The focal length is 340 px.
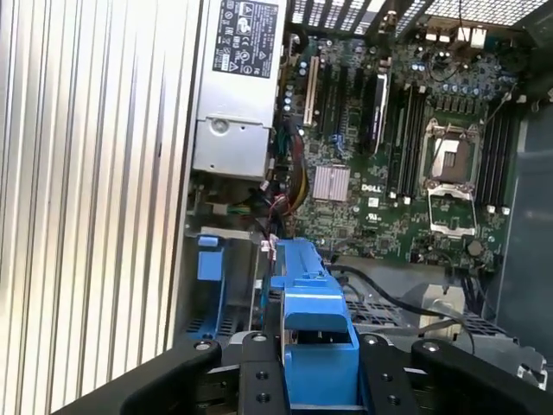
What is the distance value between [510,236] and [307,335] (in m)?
0.464

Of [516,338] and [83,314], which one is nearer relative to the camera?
[516,338]

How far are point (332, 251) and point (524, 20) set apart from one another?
0.360m

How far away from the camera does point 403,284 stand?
1.566ft

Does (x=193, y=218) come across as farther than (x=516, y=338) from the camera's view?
No

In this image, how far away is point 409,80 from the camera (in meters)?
0.448

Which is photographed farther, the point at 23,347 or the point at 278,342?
the point at 23,347

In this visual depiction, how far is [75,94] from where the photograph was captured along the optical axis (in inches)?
18.09

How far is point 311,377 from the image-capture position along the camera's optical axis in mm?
107

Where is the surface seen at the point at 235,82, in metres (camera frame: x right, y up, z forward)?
(-0.036, 0.114, 0.301)

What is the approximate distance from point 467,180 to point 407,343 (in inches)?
9.41

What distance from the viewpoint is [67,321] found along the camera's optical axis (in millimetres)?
471

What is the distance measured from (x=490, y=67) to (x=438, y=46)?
7.8 centimetres

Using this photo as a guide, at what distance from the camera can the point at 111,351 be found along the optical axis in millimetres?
478

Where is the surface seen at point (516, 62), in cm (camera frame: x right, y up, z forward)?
(32.4, 20.2, 45.6)

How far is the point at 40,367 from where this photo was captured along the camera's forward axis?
0.466 meters

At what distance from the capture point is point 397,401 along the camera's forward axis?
0.084 metres

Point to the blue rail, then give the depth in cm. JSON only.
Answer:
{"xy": [315, 316], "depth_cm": 11.3}
